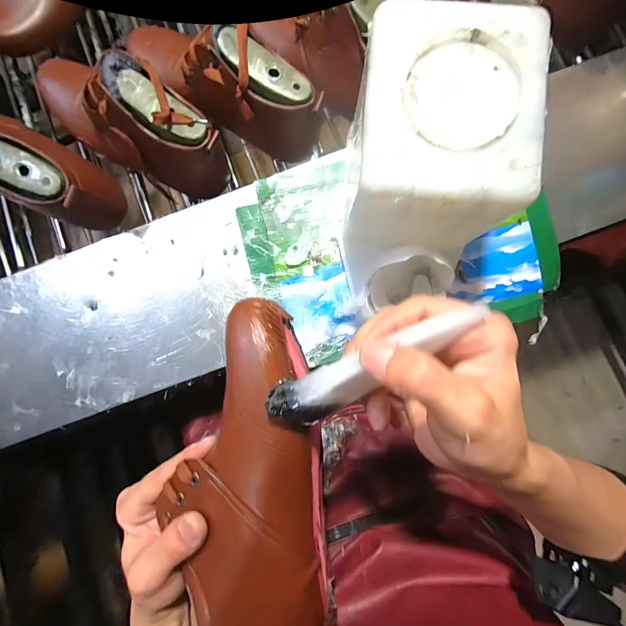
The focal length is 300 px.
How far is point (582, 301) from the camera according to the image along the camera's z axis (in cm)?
97.6

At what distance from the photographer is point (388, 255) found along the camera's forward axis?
323mm

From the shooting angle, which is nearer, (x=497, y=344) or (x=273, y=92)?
(x=497, y=344)

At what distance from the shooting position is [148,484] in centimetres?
25.0

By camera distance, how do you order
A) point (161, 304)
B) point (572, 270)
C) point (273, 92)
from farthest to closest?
1. point (572, 270)
2. point (161, 304)
3. point (273, 92)

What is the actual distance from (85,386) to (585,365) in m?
1.417

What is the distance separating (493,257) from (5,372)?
0.638 metres

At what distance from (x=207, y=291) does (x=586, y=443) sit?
53.81 inches

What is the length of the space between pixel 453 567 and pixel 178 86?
628 mm

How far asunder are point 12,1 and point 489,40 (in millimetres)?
661

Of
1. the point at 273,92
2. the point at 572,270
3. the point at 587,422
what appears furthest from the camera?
the point at 587,422

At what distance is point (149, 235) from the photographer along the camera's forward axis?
0.397 metres

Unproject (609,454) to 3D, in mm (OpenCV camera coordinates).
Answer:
(1043, 500, 1067)

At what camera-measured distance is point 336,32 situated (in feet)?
1.137

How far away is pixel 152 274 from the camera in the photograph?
15.55 inches

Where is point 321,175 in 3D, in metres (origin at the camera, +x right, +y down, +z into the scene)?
(0.011, -0.172, 0.379)

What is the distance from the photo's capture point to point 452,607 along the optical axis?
269 mm

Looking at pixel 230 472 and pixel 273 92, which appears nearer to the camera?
pixel 230 472

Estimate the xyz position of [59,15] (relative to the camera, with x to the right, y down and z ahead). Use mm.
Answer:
(-395, -464, 473)

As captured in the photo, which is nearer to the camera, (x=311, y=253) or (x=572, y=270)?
(x=311, y=253)

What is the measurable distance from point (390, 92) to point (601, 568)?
39.8 centimetres

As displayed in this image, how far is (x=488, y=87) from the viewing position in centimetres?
21.6

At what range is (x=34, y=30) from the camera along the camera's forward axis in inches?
17.82
